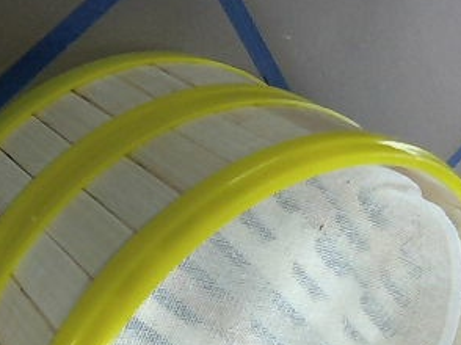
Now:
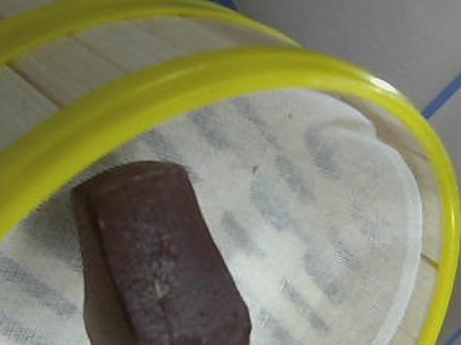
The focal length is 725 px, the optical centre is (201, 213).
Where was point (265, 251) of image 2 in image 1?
[330, 296]
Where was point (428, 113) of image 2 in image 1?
[458, 159]
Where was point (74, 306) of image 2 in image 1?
out of view
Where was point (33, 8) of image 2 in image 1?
[137, 106]
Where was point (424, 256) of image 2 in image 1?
out of view
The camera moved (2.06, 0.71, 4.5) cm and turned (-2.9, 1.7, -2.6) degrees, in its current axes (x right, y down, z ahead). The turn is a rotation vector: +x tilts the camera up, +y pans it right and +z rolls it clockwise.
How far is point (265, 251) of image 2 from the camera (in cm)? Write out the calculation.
In image 1: (330, 296)
Lens distortion: small
Corrected for the turn = (330, 296) rotated by (2.9, -1.7, 2.6) degrees = (304, 264)
Shift in x = 304 - 265 = 39 px
Pixels from centre = 304 - 201 = 103 px
Depth = (focal length * move right - pixels from centre * move ahead) / shift = (725 * 2.06 - 103 * 4.5) / 39 = (1493.5 - 463.5) / 39 = 1030 / 39 = 26.4 cm
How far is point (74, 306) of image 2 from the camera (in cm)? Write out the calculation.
In image 1: out of view, so can't triangulate
Estimated depth ≈ 22.6 cm
